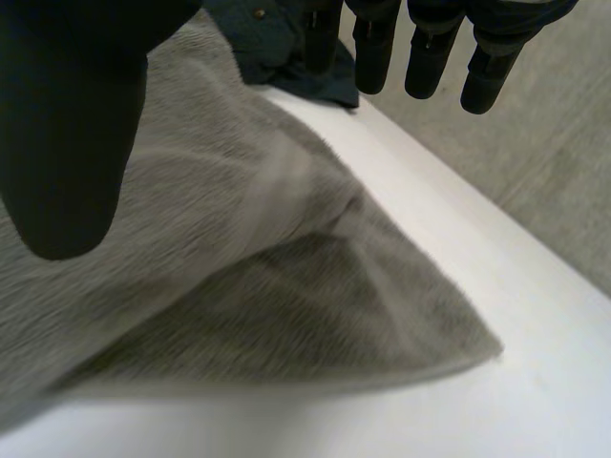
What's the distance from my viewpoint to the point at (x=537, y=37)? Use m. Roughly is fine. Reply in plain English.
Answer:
From the lens, the point at (x=537, y=37) is about 0.56 m away.
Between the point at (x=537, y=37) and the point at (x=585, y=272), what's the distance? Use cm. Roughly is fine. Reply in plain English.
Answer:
A straight line from the point at (x=537, y=37) to the point at (x=585, y=272) would be 35 cm long.
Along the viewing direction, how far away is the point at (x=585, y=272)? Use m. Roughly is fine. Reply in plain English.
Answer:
Along the camera's viewing axis, the point at (x=585, y=272) is 0.53 m out.
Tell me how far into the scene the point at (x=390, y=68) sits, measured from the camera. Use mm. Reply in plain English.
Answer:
From the viewpoint of this photo, the point at (x=390, y=68) is 740 mm away.
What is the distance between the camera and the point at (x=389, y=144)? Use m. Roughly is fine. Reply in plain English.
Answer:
In this image, the depth of the point at (x=389, y=144) is roughly 0.60 m.
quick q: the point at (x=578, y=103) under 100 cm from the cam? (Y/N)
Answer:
Y
